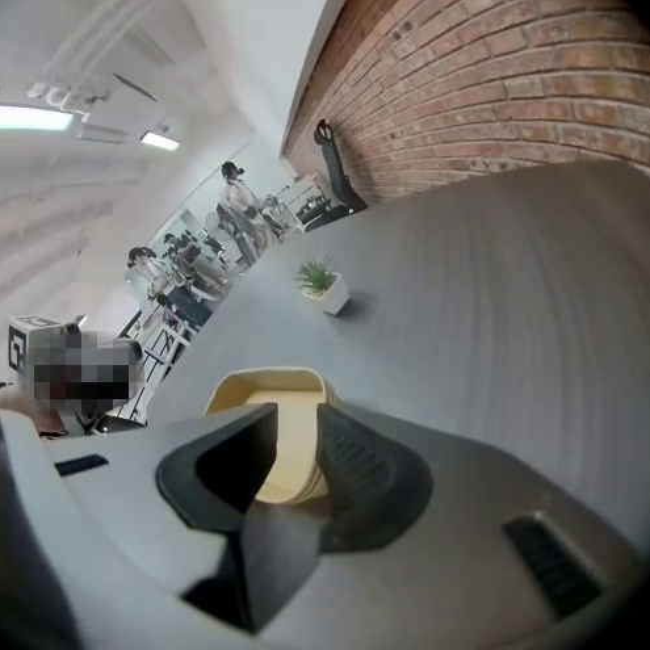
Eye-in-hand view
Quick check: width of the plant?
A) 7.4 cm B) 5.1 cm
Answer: B) 5.1 cm
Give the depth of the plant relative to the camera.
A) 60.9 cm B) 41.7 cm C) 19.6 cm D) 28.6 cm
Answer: D) 28.6 cm
